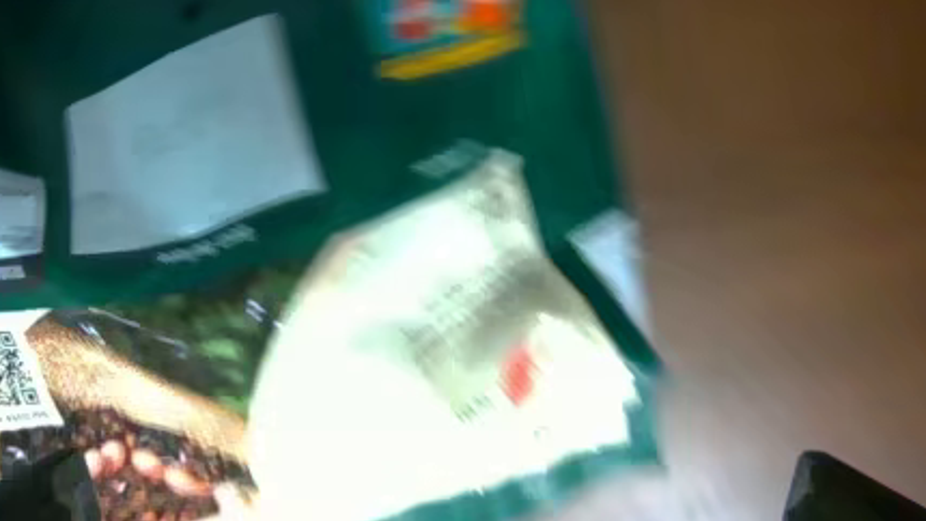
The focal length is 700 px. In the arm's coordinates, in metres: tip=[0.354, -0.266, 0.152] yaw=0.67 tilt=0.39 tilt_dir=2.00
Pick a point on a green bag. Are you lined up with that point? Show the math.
Green bag: at (257, 233)
Spot straight below the gripper: (410, 342)
Gap right in the image ≈ -0.037 m
Gap up in the image ≈ 0.031 m
Image right, in the arm's axes = (cos(yaw), sin(yaw)) = (cos(0.67), sin(0.67)) = (0.784, 0.621)
Image up, in the arm's axes = (-sin(yaw), cos(yaw)) = (-0.621, 0.784)
Move = gap right × image right + gap up × image up = -0.037 × (0.784, 0.621) + 0.031 × (-0.621, 0.784) = (-0.048, 0.001) m
Target = tip + move = (0.354, -0.266) + (-0.048, 0.001) = (0.306, -0.265) m
Distance to move = √((-0.048)² + 0.001²) = 0.048 m
Lined up (within 0.02 m)? 0.048 ≥ 0.02, so no
